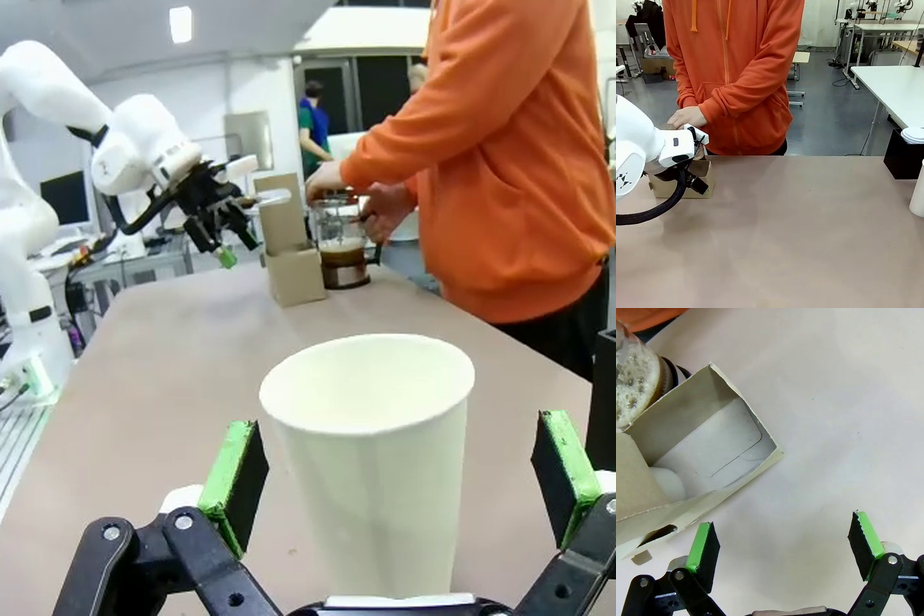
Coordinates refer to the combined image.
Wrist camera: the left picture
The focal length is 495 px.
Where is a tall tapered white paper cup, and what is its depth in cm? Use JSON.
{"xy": [371, 441], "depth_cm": 16.5}
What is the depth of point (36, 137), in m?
4.890
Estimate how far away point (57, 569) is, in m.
0.282
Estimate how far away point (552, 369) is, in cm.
52.8
